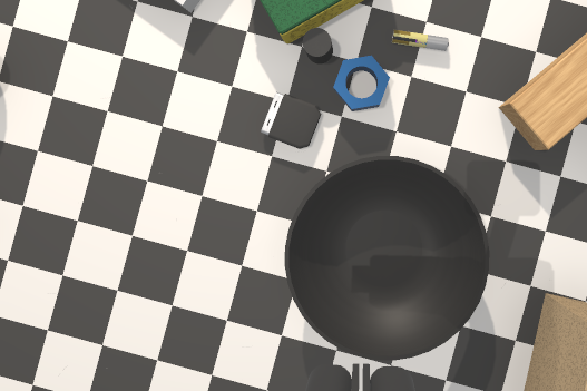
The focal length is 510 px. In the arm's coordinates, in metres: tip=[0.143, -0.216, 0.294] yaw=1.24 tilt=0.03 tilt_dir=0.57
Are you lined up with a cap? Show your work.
Cap: at (318, 46)
Spot straight below the gripper: (356, 244)
Error right in the picture ≈ -0.033 m
Error up in the picture ≈ 0.152 m
Picture right, in the arm's axes = (cos(yaw), sin(yaw)) = (cos(1.24), sin(1.24)) = (0.325, 0.946)
Picture up, in the arm's axes = (-sin(yaw), cos(yaw)) = (-0.946, 0.325)
Move = error right × picture right + error up × picture up = -0.033 × (0.325, 0.946) + 0.152 × (-0.946, 0.325) = (-0.155, 0.018) m
New position = tip + move = (0.143, -0.216) + (-0.155, 0.018) = (-0.012, -0.198) m
Length of the move = √((-0.155)² + 0.018²) = 0.156 m
Lined up (within 0.02 m)? 0.156 ≥ 0.02, so no
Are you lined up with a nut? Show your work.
Nut: at (369, 68)
Spot straight below the gripper: (356, 244)
Error right in the picture ≈ 0.006 m
Error up in the picture ≈ 0.139 m
Picture right, in the arm's axes = (cos(yaw), sin(yaw)) = (cos(1.24), sin(1.24)) = (0.325, 0.946)
Picture up, in the arm's axes = (-sin(yaw), cos(yaw)) = (-0.946, 0.325)
Move = error right × picture right + error up × picture up = 0.006 × (0.325, 0.946) + 0.139 × (-0.946, 0.325) = (-0.130, 0.051) m
New position = tip + move = (0.143, -0.216) + (-0.130, 0.051) = (0.013, -0.165) m
Length of the move = √((-0.130)² + 0.051²) = 0.140 m
Lined up (within 0.02 m)? 0.140 ≥ 0.02, so no
